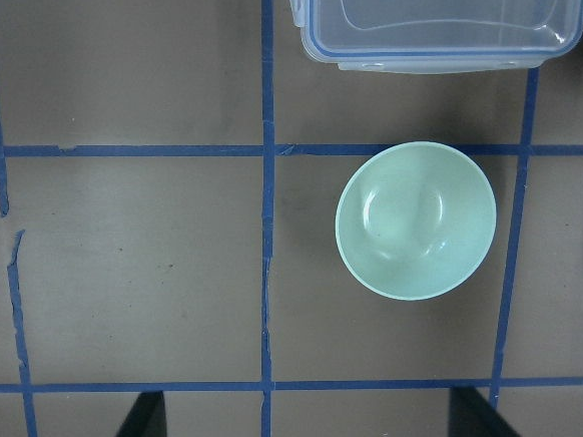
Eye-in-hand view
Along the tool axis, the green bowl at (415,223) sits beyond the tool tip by 11.4 inches.
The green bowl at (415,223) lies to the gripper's right.
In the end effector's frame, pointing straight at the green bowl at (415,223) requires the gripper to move up.
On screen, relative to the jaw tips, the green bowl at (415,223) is higher.
